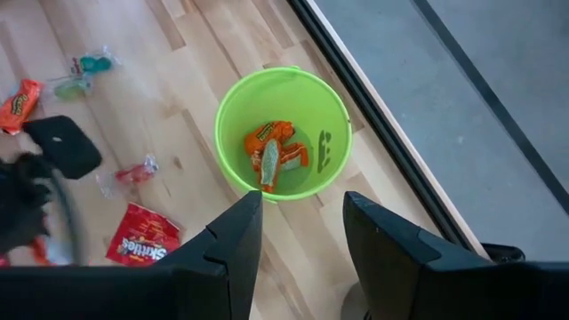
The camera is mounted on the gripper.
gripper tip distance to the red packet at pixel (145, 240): 0.33 m
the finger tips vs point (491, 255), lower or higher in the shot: Higher
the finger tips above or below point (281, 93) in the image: Below
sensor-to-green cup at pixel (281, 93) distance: 0.36 m
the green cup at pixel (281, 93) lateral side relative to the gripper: Left
